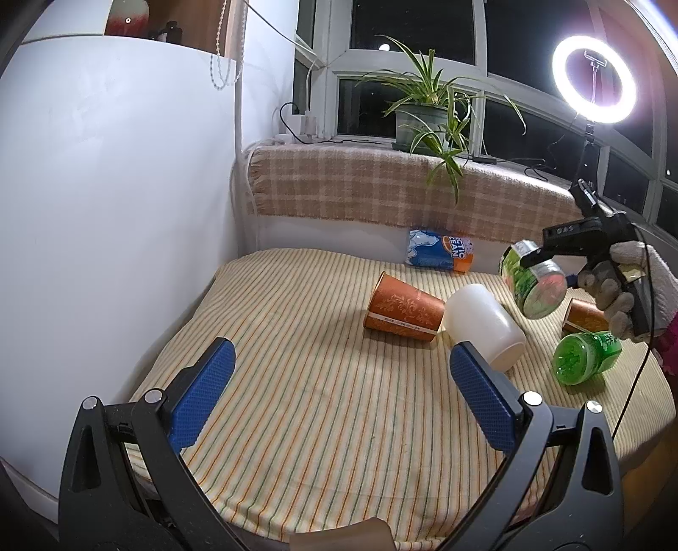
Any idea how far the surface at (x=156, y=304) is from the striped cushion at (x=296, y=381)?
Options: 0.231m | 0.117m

0.231m

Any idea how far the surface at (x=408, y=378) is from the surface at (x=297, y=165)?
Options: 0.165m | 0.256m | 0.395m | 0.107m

0.395m

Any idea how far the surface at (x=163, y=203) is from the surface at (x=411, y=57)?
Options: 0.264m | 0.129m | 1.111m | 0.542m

0.542m

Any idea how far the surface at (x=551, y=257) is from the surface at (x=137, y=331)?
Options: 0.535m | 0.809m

0.535m

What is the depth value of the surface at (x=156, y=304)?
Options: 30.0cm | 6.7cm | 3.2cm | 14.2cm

30.0cm

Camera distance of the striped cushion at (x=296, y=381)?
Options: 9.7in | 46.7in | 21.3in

9.7in

